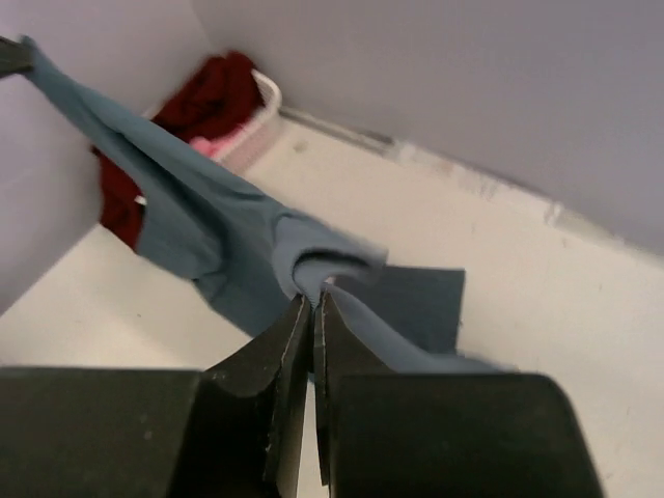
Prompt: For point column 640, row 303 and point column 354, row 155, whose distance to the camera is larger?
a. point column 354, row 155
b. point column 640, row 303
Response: a

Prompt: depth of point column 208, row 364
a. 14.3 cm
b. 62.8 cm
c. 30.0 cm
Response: b

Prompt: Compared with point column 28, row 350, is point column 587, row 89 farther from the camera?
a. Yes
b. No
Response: b

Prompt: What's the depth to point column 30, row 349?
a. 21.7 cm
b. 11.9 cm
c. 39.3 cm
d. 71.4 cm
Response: d

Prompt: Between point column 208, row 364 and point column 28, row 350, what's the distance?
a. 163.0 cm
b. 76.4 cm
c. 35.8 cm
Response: c

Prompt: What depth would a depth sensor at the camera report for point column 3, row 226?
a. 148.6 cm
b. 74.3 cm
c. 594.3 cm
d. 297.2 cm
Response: b

